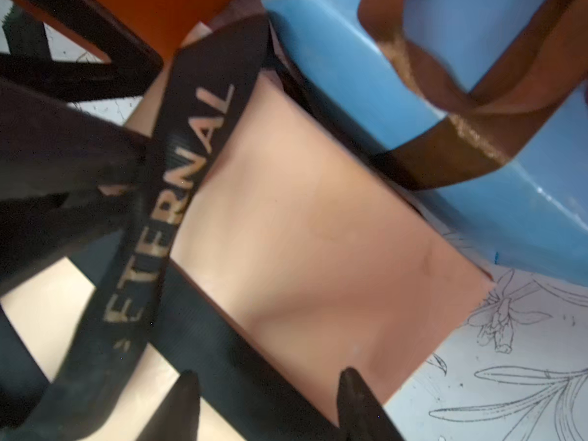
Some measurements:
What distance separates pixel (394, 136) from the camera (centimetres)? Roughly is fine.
about 12 cm

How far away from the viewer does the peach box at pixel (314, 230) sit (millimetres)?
about 110 mm

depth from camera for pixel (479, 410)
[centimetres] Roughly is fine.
about 18 cm

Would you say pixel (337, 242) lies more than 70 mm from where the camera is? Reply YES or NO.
YES

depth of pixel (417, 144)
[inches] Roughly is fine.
about 4 in

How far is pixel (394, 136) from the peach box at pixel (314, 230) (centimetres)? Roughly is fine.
about 4 cm

